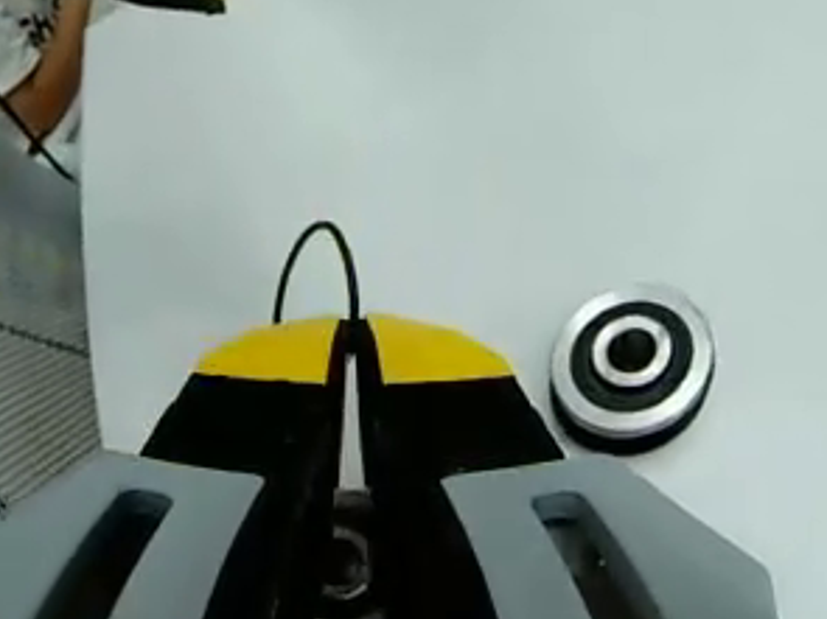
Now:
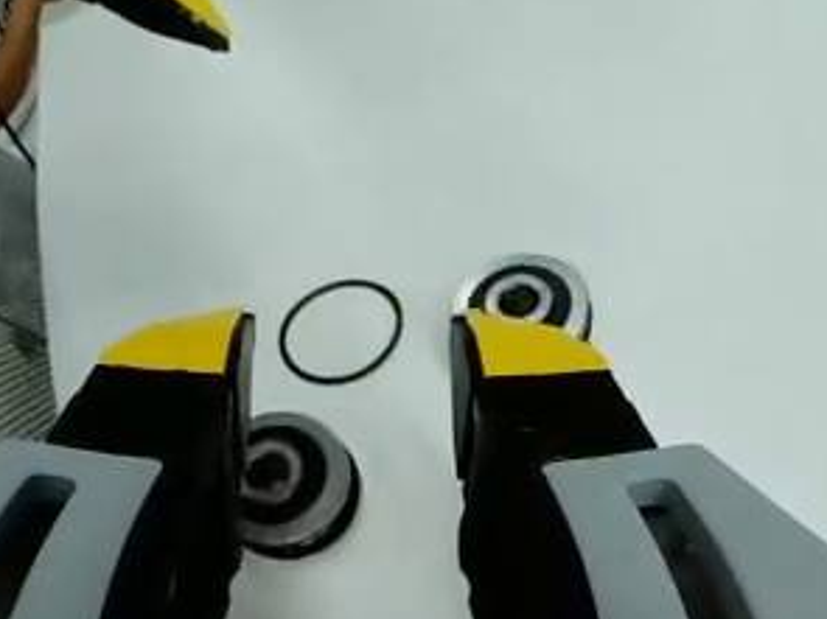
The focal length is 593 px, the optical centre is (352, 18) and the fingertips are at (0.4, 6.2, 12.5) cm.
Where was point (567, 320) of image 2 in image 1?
[689, 369]
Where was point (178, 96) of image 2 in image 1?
[226, 87]
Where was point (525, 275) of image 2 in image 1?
[640, 317]
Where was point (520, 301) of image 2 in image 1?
[633, 345]
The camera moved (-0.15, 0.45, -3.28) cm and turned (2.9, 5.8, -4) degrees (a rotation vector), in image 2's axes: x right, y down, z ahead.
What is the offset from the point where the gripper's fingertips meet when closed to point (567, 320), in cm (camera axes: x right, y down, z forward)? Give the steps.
Same point in image 1: (689, 369)
Lens distortion: too large to triangulate
Depth ≈ 14.4 cm
Right of the camera ≈ 6.1 cm
Down from the camera ≈ 8.6 cm
Offset = (right, down, depth) − fingertips = (6.1, 8.6, 14.4) − (0.4, 6.2, 12.5) = (5.7, 2.4, 1.9) cm
Between the fingers? no
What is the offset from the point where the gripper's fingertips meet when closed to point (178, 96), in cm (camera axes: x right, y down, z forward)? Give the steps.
Same point in image 1: (226, 87)
Lens distortion: too large to triangulate
Depth ≈ 35.9 cm
Right of the camera ≈ -11.0 cm
Down from the camera ≈ 4.9 cm
Offset = (right, down, depth) − fingertips = (-11.0, 4.9, 35.9) − (0.4, 6.2, 12.5) = (-11.4, -1.3, 23.4) cm
Between the fingers? no
